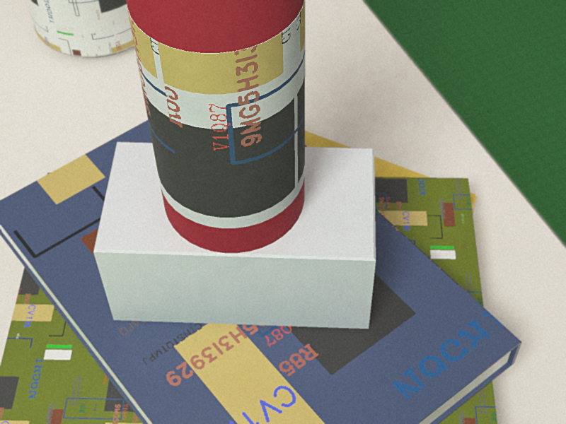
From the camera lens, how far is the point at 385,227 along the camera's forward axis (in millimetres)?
405

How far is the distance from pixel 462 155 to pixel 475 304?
0.126 metres

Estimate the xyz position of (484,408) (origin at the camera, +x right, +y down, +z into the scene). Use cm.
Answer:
(8.0, 7.7, 37.1)

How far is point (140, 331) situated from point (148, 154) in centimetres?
7.1

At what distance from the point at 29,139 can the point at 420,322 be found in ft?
0.787

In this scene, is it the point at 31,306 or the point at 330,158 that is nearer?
the point at 330,158

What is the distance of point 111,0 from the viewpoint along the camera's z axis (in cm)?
50.5

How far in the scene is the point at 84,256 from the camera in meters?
0.397

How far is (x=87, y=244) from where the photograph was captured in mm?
401

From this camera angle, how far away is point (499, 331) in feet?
1.220

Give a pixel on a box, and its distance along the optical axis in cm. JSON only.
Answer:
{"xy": [247, 283], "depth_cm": 35.2}

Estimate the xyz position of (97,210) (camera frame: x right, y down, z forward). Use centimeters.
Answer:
(-8.1, -0.1, 41.3)

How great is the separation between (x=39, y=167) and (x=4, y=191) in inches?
0.88

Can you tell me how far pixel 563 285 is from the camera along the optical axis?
1.429 ft

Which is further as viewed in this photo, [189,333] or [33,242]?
[33,242]

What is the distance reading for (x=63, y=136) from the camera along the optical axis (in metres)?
0.499

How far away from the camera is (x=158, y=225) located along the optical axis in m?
0.346
